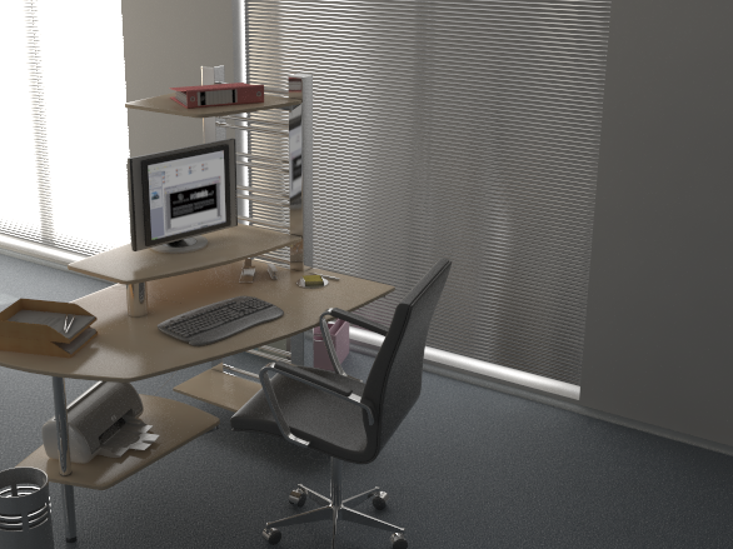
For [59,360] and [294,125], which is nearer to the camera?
[59,360]

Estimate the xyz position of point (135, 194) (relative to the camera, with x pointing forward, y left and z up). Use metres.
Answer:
(4.26, 0.90, 0.31)

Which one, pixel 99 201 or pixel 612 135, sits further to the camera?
pixel 99 201

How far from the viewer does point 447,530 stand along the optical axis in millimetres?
4206

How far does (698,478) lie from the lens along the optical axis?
15.2 feet

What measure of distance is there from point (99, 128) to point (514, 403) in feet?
9.79

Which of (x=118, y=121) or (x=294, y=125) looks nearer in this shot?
(x=294, y=125)

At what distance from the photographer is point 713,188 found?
4.57 meters

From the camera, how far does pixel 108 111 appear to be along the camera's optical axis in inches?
253

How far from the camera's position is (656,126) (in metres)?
4.62

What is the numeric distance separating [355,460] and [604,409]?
176cm

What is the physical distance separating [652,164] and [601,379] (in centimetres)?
102

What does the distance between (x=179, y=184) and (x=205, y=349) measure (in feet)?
2.60

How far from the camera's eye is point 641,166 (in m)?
4.70

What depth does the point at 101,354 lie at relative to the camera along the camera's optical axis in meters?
3.87

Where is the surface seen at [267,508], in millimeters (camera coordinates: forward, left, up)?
(4318, 388, -910)

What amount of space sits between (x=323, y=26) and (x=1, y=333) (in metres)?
2.40

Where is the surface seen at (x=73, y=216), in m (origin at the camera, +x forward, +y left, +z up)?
(6.84, 1.84, 0.36)

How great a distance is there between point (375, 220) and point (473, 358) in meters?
0.84

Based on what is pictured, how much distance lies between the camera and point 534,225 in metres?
5.12

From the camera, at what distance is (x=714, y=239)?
15.2 ft

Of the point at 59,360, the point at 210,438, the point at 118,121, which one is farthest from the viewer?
the point at 118,121

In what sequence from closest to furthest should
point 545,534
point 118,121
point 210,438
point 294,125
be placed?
1. point 545,534
2. point 294,125
3. point 210,438
4. point 118,121
